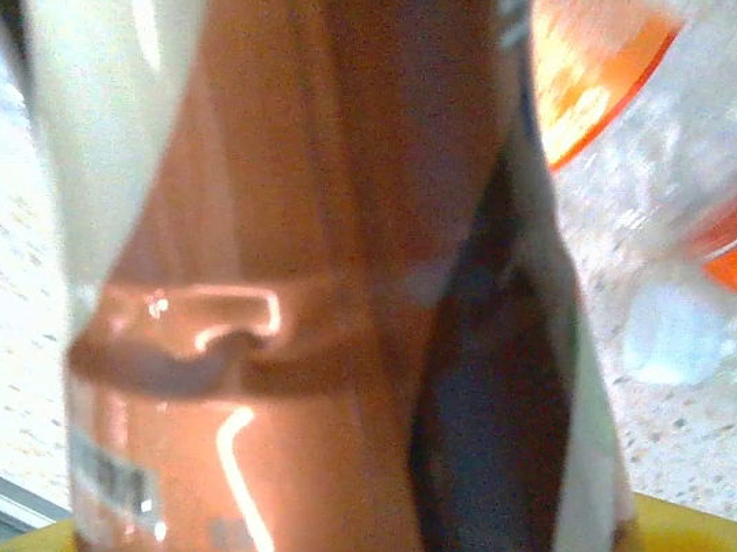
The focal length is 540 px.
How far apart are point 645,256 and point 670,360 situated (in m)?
0.041

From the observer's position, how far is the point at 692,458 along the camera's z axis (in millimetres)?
196

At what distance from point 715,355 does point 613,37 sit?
0.128 meters

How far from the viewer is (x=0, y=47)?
0.196 metres

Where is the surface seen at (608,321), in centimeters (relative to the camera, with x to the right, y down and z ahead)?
(8.8, 1.7, 19.2)

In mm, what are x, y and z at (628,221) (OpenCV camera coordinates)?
(91, -19, 186)

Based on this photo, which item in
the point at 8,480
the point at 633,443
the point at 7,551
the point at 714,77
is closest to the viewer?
the point at 7,551

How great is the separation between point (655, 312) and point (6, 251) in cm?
24.4

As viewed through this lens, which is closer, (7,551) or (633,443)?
(7,551)

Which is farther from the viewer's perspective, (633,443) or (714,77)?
(633,443)

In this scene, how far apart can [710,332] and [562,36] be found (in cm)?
12.7

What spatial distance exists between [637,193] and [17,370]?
0.245 meters

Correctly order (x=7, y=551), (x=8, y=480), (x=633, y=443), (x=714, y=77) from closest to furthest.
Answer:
(x=7, y=551), (x=714, y=77), (x=633, y=443), (x=8, y=480)

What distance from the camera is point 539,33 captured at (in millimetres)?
126

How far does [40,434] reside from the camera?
0.218 m

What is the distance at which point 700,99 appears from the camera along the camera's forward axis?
179mm

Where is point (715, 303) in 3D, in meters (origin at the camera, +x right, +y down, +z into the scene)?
(0.125, 0.010, 0.188)

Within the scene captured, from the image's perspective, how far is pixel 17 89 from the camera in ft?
0.650

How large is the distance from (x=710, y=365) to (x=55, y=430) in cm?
25.6

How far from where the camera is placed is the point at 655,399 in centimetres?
19.5

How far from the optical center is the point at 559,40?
126mm

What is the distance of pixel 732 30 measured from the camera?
175mm
